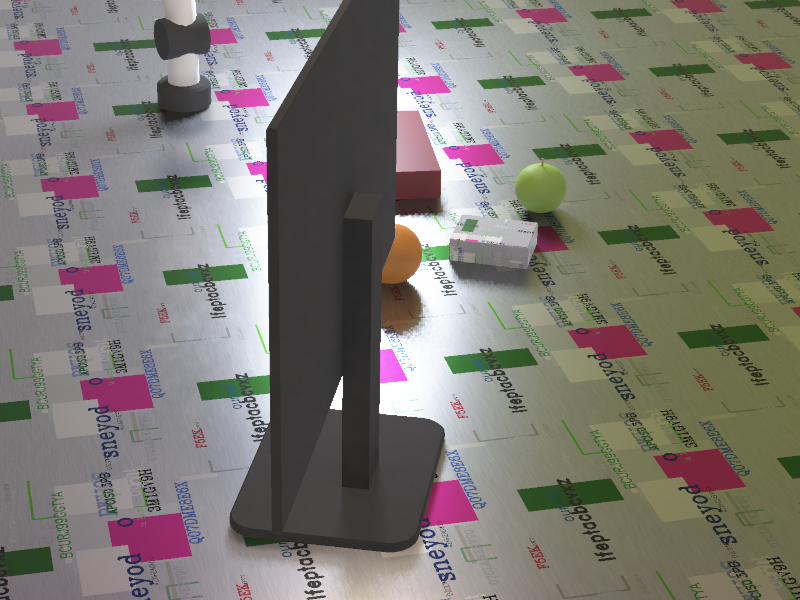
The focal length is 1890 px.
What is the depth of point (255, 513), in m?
1.68
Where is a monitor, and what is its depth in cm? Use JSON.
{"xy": [335, 306], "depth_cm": 161.1}
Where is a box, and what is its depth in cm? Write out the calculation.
Pixel: (493, 241)
Endpoints: (451, 236), (535, 246)
Span in pixels = sqrt((535 - 451)^2 + (246 - 236)^2) = 85 px
True span: about 9.6 cm
Distance from the camera = focal length * true span / span in pixels = 1890 * 9.6 / 85 = 213.5 cm
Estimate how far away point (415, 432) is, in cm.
181.1
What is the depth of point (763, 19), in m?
2.95
